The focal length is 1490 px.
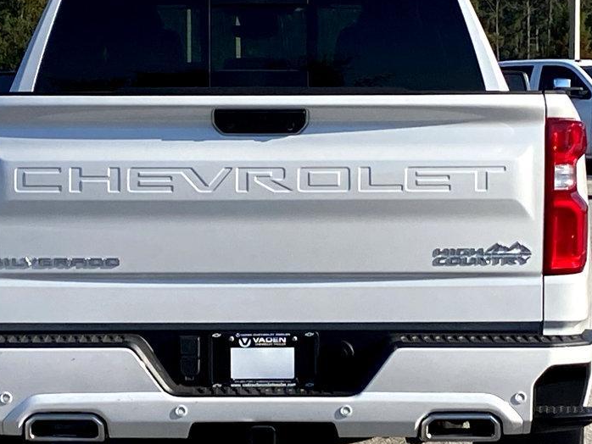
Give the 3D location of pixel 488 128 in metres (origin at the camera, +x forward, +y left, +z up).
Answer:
(4.79, -0.62, 0.30)

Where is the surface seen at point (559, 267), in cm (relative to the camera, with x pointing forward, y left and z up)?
(482, -85, -15)

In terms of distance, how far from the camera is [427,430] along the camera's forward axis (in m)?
4.83

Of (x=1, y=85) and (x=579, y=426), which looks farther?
(x=1, y=85)

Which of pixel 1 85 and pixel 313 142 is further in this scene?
pixel 1 85

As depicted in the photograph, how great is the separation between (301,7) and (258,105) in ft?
4.56

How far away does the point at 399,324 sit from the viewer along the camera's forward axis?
15.7ft

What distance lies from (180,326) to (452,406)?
91 centimetres

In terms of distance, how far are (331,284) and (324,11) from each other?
1645 millimetres

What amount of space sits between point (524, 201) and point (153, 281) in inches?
48.0

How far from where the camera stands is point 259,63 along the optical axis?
20.3 feet

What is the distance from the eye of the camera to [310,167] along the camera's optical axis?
476 centimetres

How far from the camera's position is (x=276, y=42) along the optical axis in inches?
245

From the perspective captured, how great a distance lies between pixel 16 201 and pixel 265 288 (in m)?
0.85

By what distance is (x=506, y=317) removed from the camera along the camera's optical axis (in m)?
4.79

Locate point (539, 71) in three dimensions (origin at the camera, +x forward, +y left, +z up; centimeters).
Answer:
(2200, -360, 222)

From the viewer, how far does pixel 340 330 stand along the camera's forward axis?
4.80 m

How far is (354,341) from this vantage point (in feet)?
15.8

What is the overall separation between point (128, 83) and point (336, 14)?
0.89 meters

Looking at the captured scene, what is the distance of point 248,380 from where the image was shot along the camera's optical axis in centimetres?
484
